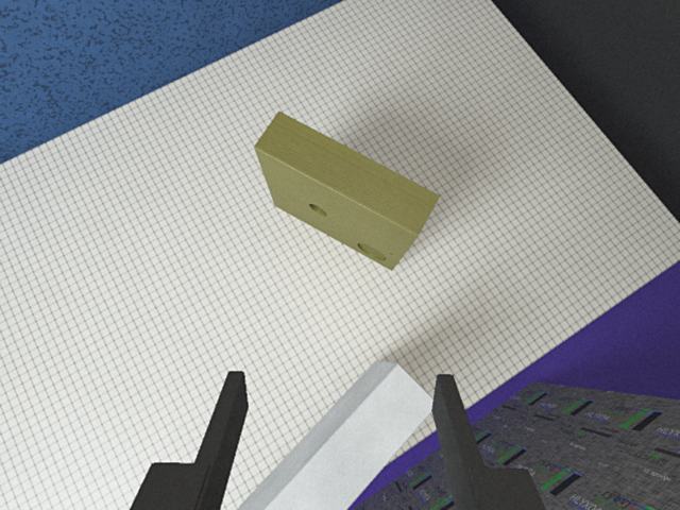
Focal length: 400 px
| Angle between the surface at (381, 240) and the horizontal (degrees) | 90 |
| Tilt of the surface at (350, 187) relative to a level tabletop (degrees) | 0 |
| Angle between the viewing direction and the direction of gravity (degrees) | 14 |
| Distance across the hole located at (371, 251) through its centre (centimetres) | 4 |
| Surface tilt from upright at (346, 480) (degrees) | 90 |
